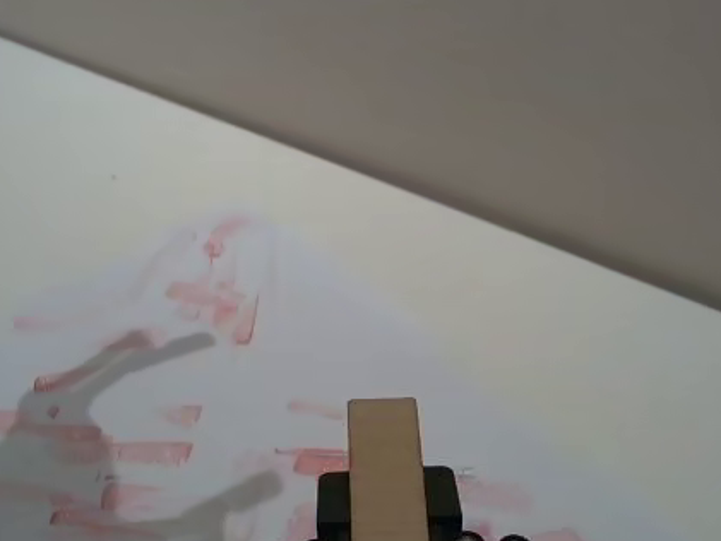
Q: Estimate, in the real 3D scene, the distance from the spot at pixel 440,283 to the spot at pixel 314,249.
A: approximately 7.1 centimetres
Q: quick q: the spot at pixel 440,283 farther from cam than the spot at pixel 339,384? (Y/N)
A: Y
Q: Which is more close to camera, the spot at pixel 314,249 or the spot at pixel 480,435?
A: the spot at pixel 480,435
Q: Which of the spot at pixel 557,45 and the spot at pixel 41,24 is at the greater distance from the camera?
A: the spot at pixel 41,24
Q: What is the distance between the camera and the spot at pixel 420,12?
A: approximately 35.8 centimetres
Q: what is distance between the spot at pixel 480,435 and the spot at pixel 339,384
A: approximately 6.5 centimetres
